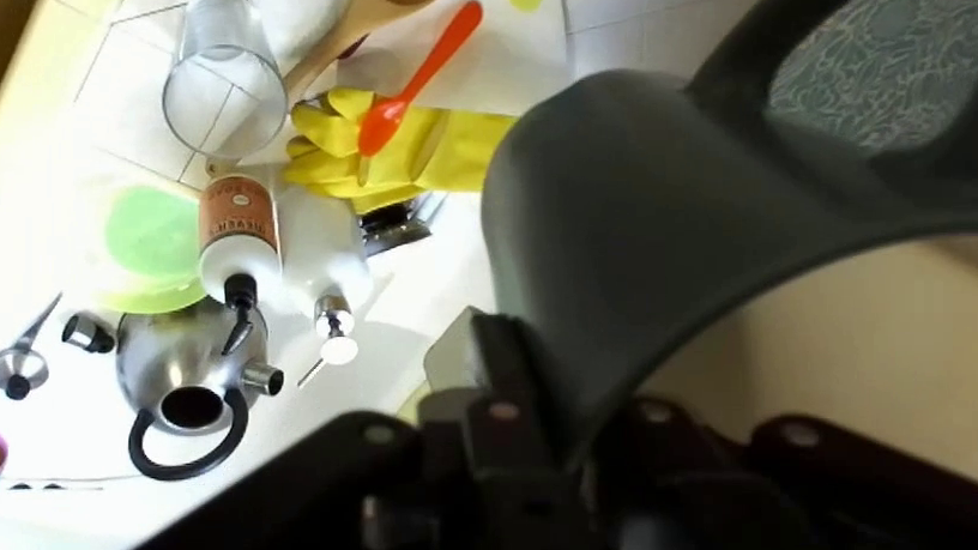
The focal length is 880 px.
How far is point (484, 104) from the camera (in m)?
0.74
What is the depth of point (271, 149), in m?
0.79
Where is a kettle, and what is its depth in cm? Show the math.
Location: (195, 378)
Opposite edges: (129, 402), (277, 370)
Apparent span = √((277 - 129)² + (402 - 370)²) = 151 px
Real span ≈ 18.1 cm
Distance from the camera = focal length × real span / apparent span = 880 × 18.1 / 151 = 105.5 cm
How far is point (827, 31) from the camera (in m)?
0.39
